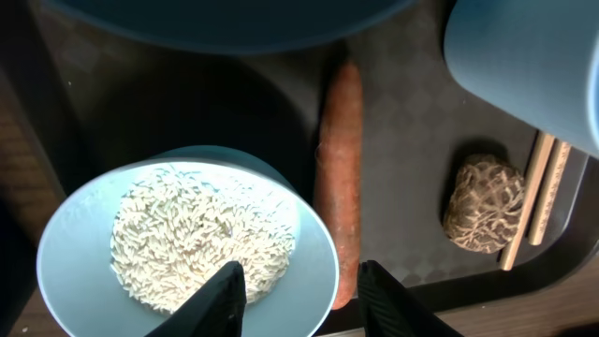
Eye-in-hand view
Q: To switch this shot from landscape to portrait, suppose you rotate it a quarter turn to the left, counterclockwise. Would the rice then sit above or below the orange carrot?
A: below
Q: From the viewpoint of someone standing in front of the camera but facing toward the lens, on which side, left or right, does the orange carrot sit relative to the rice?
A: left
